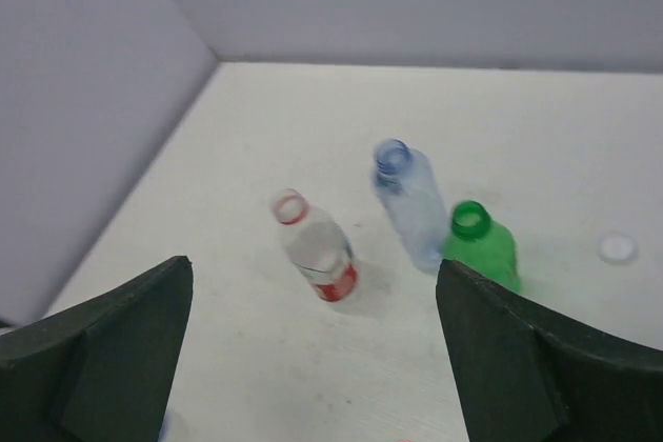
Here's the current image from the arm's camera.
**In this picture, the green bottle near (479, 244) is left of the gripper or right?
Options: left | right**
right

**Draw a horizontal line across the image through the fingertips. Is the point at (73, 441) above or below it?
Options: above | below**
below

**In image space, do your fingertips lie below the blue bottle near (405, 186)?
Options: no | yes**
yes

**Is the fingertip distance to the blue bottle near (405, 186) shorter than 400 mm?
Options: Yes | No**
Yes

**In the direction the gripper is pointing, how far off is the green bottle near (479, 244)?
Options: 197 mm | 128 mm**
128 mm

